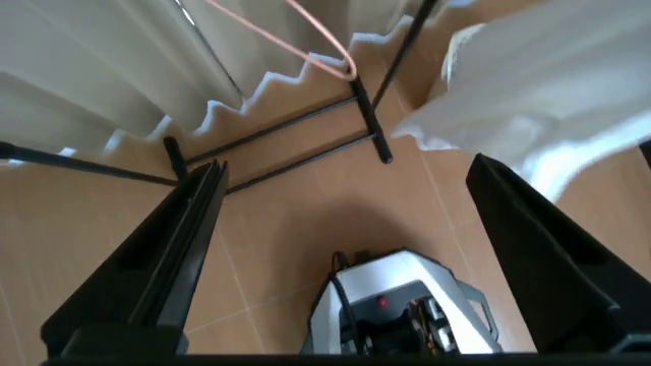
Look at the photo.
* **measured depth of the point at x=385, y=323:** 1.03 meters
* **depth at the point at x=296, y=330:** 1.22 meters
* **the point at x=235, y=170 → the point at x=412, y=222 length:** 0.71 meters
* **the point at x=235, y=170 observed depth:** 1.29 meters
* **Euclidean the point at x=427, y=240–the point at x=63, y=80:** 1.22 meters
* **distance between the point at x=296, y=330 and the point at x=385, y=323:** 0.36 meters
